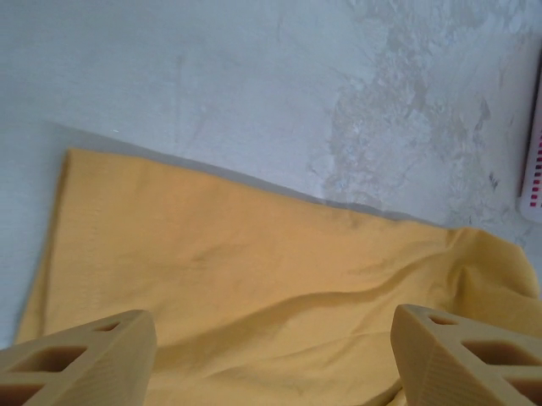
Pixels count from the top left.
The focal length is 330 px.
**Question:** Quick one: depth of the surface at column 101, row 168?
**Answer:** About 15.9 centimeters from the camera.

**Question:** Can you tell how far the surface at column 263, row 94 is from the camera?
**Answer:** Roughly 21.5 centimeters.

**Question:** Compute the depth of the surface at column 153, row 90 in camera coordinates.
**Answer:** The camera is 17.6 centimeters from the surface at column 153, row 90.

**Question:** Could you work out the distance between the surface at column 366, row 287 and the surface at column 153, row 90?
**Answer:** Straight line: 21.6 centimeters.

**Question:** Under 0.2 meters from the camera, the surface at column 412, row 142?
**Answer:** no

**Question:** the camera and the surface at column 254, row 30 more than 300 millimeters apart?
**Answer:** no

